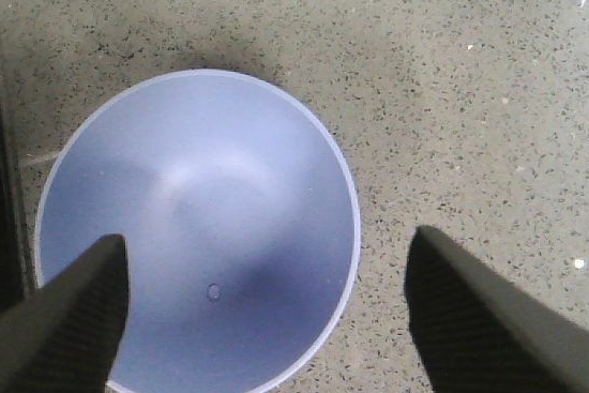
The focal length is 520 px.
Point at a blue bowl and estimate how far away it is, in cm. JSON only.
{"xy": [223, 184], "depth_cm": 30.6}
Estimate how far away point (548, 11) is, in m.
0.322
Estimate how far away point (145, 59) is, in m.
0.344
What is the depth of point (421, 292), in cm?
10.7
